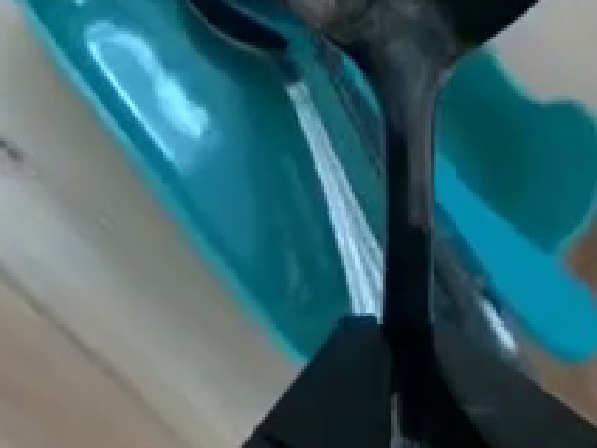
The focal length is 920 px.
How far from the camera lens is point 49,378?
0.252 metres

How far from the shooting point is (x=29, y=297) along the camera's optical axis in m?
0.253

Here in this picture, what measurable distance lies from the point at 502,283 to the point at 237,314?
0.275 ft

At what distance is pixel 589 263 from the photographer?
22.9 centimetres

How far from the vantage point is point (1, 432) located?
0.247 m

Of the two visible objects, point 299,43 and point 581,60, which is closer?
point 299,43

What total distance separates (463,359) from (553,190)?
16.0cm

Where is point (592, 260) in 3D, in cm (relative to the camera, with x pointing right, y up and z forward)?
(7.4, -0.9, 22.8)

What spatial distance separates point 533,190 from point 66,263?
130mm

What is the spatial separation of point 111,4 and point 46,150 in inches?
1.83

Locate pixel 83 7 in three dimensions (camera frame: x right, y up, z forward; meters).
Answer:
(-0.061, 0.062, 0.262)

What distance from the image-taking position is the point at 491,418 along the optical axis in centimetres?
7.8

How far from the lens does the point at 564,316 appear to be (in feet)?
0.701

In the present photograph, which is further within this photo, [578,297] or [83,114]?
[83,114]

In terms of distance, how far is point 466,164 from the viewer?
26.5cm

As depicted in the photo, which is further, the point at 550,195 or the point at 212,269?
the point at 212,269

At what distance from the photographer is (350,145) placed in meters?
0.234
